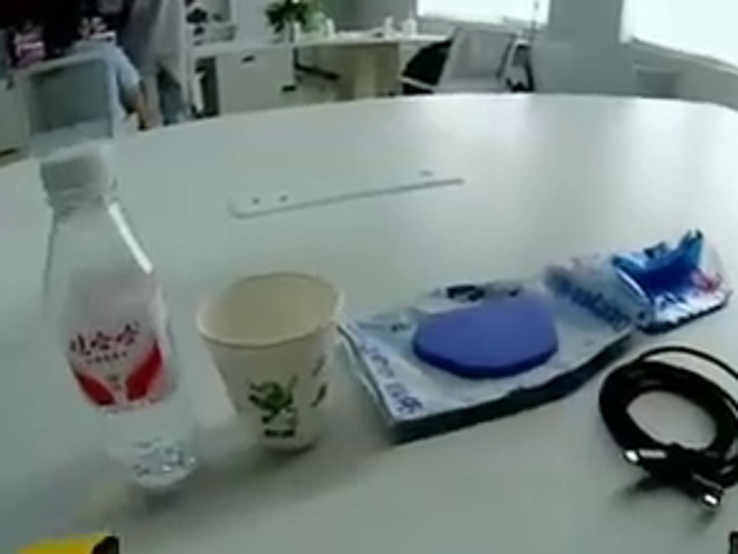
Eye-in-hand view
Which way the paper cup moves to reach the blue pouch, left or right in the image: right.
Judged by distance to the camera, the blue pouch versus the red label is farther.
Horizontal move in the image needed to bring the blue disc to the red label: left.
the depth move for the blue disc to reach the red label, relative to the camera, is closer
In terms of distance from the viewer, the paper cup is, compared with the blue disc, closer.
